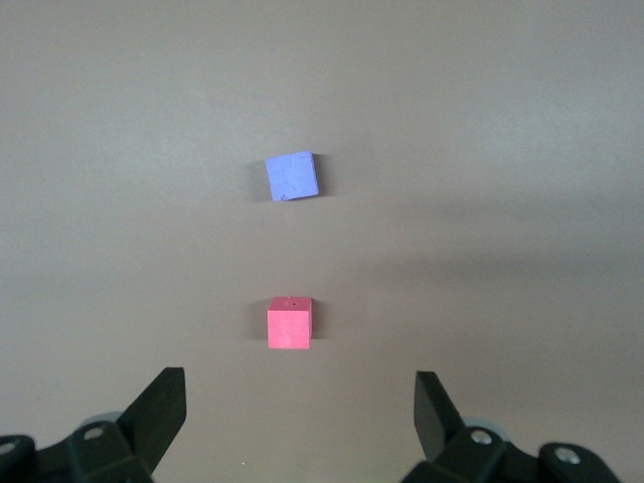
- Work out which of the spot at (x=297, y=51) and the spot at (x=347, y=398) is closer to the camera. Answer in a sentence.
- The nearer to the camera, of the spot at (x=297, y=51) and the spot at (x=347, y=398), is the spot at (x=297, y=51).
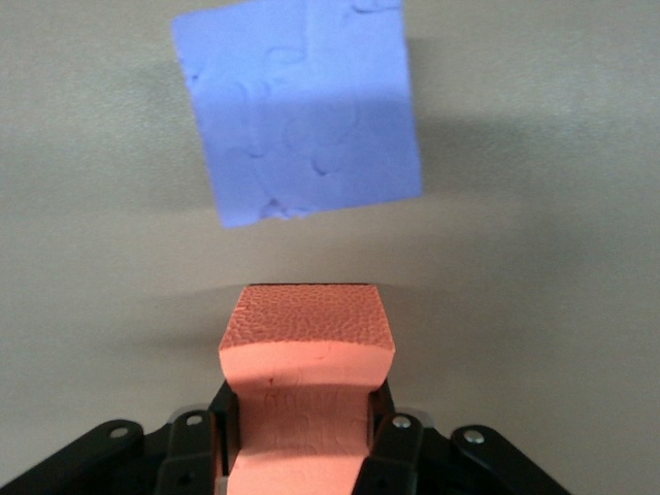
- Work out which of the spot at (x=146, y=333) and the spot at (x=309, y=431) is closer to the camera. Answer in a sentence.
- The nearer to the camera, of the spot at (x=146, y=333) and the spot at (x=309, y=431), is the spot at (x=309, y=431).
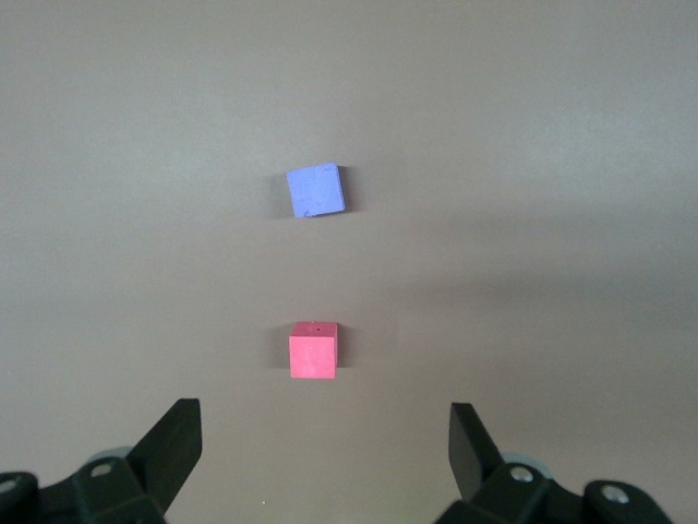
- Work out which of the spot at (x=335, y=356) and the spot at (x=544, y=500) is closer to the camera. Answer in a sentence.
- The nearer to the camera, of the spot at (x=335, y=356) and the spot at (x=544, y=500), is the spot at (x=544, y=500).
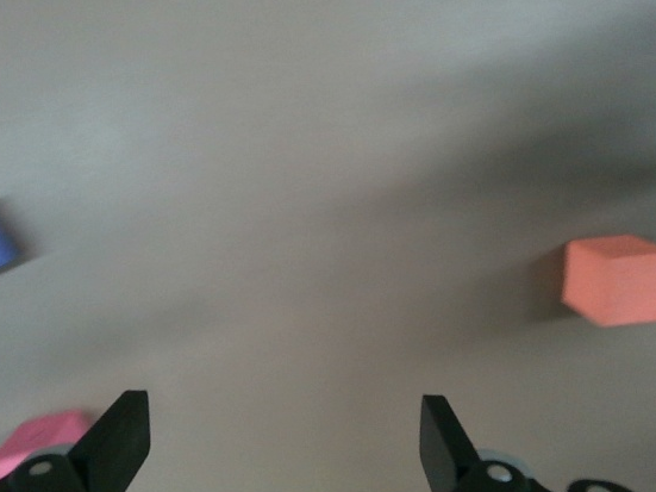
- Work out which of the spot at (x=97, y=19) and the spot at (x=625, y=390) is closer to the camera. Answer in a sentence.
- The nearer to the camera, of the spot at (x=97, y=19) and the spot at (x=625, y=390), is the spot at (x=97, y=19).
